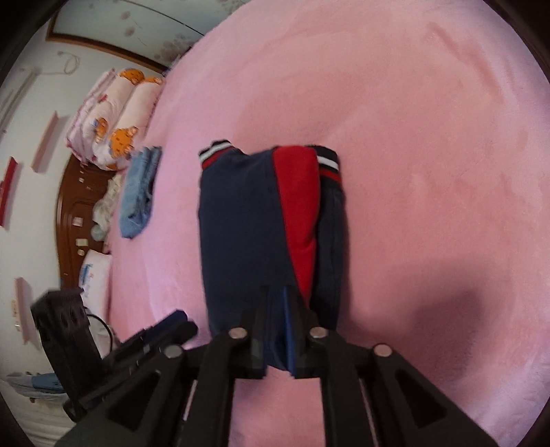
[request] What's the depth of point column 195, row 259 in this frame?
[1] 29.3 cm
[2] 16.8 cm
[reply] 1
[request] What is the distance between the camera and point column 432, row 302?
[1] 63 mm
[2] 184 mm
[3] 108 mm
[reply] 3
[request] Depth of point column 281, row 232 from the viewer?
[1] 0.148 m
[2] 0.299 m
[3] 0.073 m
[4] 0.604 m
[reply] 1
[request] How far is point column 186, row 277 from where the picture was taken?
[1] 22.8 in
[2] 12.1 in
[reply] 2
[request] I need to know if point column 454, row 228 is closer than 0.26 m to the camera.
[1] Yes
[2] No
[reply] 1
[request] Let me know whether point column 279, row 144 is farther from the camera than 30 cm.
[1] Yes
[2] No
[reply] 2
